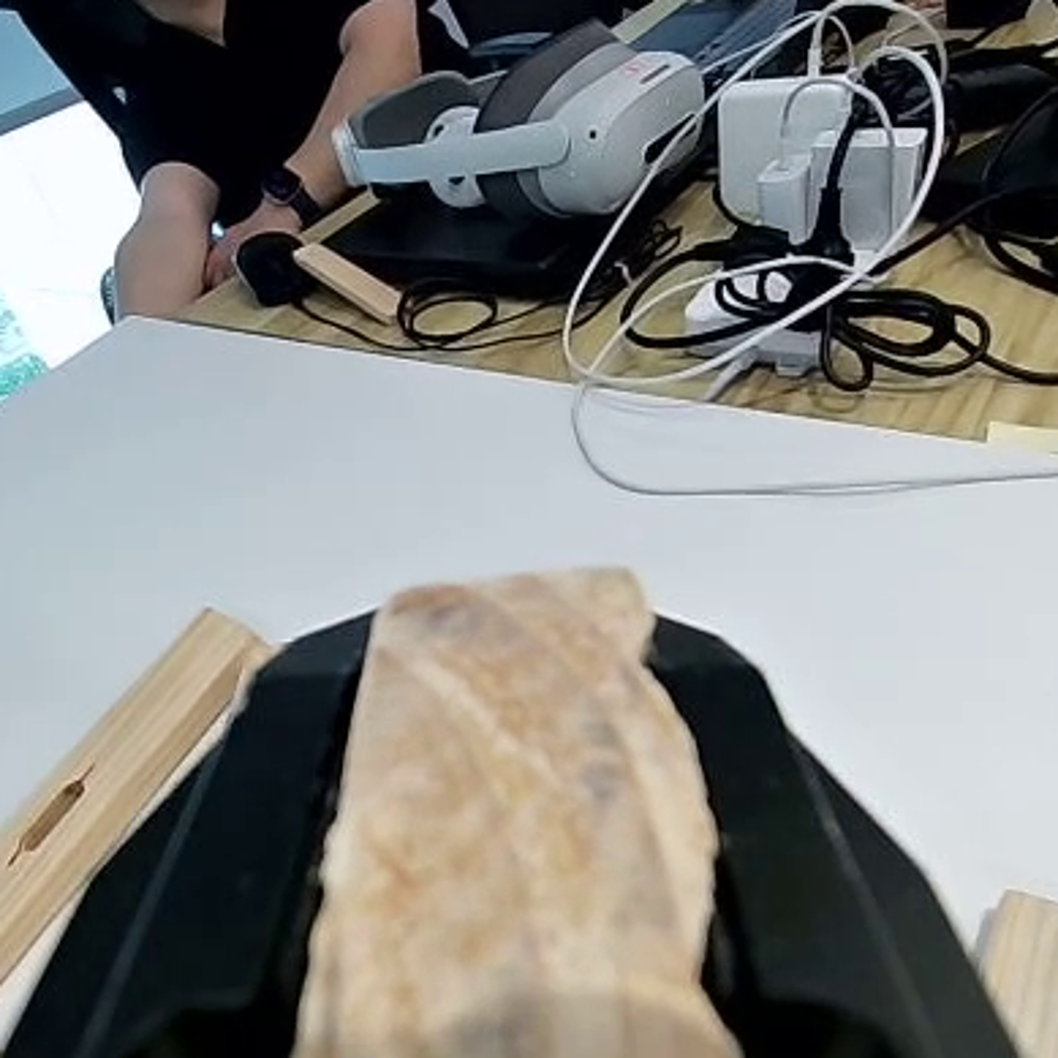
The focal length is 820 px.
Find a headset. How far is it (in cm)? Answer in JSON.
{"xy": [556, 134], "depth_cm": 53.1}
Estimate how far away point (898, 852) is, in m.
0.064
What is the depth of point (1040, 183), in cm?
45.2
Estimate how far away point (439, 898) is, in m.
0.062
